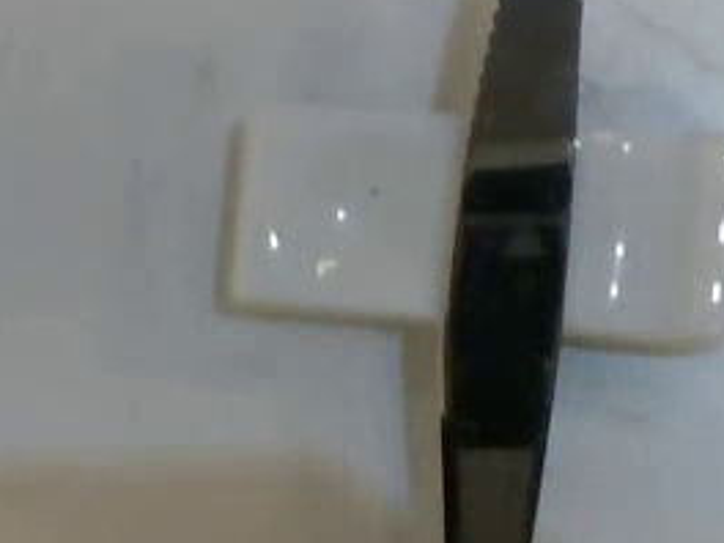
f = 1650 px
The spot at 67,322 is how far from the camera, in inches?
10.4 in
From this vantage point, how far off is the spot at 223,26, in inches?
10.5 in
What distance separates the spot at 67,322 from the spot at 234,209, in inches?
1.3 in
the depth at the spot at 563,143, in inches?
9.7 in
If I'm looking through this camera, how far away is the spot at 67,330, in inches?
10.4 in
